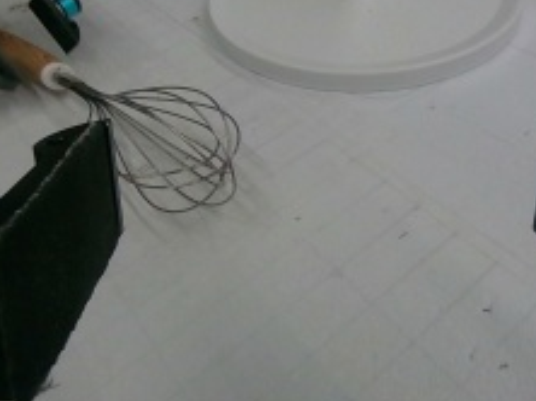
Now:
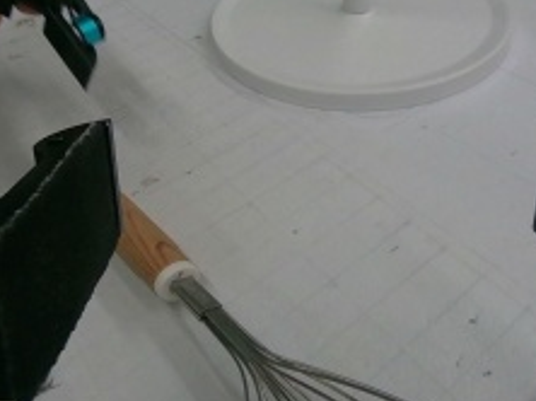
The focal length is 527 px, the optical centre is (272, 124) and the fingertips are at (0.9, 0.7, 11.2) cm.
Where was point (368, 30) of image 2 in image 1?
[371, 8]
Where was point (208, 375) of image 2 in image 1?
[209, 370]
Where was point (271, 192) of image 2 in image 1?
[273, 176]
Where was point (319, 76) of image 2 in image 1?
[322, 56]
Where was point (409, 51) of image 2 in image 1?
[415, 30]
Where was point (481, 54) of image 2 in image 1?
[491, 31]
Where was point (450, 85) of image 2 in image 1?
[459, 64]
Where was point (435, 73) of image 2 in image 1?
[443, 51]
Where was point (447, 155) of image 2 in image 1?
[457, 136]
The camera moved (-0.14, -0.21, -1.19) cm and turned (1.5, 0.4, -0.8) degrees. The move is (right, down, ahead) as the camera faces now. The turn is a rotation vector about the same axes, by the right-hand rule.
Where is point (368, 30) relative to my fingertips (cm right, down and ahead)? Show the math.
Match in image 1: (371, 8)
Lens distortion: small
Corrected for the turn = (371, 8) rotated by (-1.5, -0.4, 0.8) degrees = (368, 24)
Parallax in y = 24 - 30 = -6 px, too small to triangulate
Estimated depth ≈ 35.0 cm
Right of the camera = (x - centre x) × depth / focal length = (368 - 272) × 35.0 / 527 = 6.4 cm
Down from the camera = (y - centre y) × depth / focal length = (30 - 124) × 35.0 / 527 = -6.2 cm
Offset = (right, down, depth) - fingertips = (6.4, -6.2, 35.0) - (0.9, 0.7, 11.2) = (5.5, -6.9, 23.8) cm
Is that point where the fingertips would close? no
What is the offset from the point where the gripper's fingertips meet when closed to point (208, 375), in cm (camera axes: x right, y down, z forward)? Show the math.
Match in image 1: (209, 370)
Lens distortion: small
Corrected for the turn = (209, 370) rotated by (-1.5, -0.4, 0.8) degrees = (201, 386)
Parallax in y = 386 - 375 = 11 px
Pixels from centre = 386 - 124 = 262 px
Depth = (focal length × move down - pixels from centre × move ahead) / parallax = (527 × (-0.21) - 262 × (-1.19)) / 11 = (-110.67 - (-311.78)) / 11 = 201.11 / 11 = 18.3 cm
Right of the camera = (x - centre x) × depth / focal length = (208 - 272) × 18.3 / 527 = -2.2 cm
Down from the camera = (y - centre y) × depth / focal length = (375 - 124) × 18.3 / 527 = 8.7 cm
Offset = (right, down, depth) - fingertips = (-2.2, 8.7, 18.3) - (0.9, 0.7, 11.2) = (-3.1, 8.0, 7.1) cm
Is that point where the fingertips would close? no
